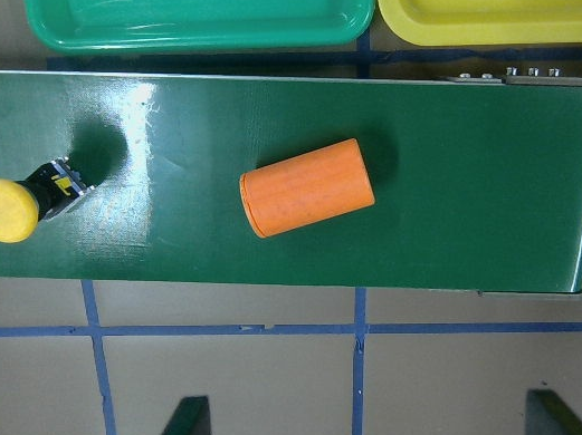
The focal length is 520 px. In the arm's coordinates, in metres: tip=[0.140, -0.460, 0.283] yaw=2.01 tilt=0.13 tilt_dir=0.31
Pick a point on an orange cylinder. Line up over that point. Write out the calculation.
Orange cylinder: at (320, 184)
Going straight down, the gripper lands at: (347, 223)
Offset right in the picture: about -0.019 m
Offset up in the picture: about 0.035 m
Picture right, in the arm's axes = (cos(yaw), sin(yaw)) = (cos(2.01), sin(2.01)) = (-0.425, 0.905)
Picture up, in the arm's axes = (-sin(yaw), cos(yaw)) = (-0.905, -0.425)
Move = offset right * picture right + offset up * picture up = -0.019 * (-0.425, 0.905) + 0.035 * (-0.905, -0.425) = (-0.024, -0.032) m
Target = tip + move = (0.140, -0.460) + (-0.024, -0.032) = (0.116, -0.492) m
Length of the move = sqrt((-0.024)^2 + (-0.032)^2) = 0.040 m
Lined up before moving (within 0.02 m)? 0.040 >= 0.02, so no
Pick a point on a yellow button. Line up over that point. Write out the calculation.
Yellow button: at (5, 209)
Going straight down, the gripper lands at: (347, 223)
Offset right in the picture: about -0.206 m
Offset up in the picture: about 0.030 m
Picture right, in the arm's axes = (cos(yaw), sin(yaw)) = (cos(2.01), sin(2.01)) = (-0.425, 0.905)
Picture up, in the arm's axes = (-sin(yaw), cos(yaw)) = (-0.905, -0.425)
Move = offset right * picture right + offset up * picture up = -0.206 * (-0.425, 0.905) + 0.030 * (-0.905, -0.425) = (0.060, -0.199) m
Target = tip + move = (0.140, -0.460) + (0.060, -0.199) = (0.200, -0.659) m
Length of the move = sqrt(0.060^2 + (-0.199)^2) = 0.208 m
Lined up before moving (within 0.02 m)? 0.208 >= 0.02, so no
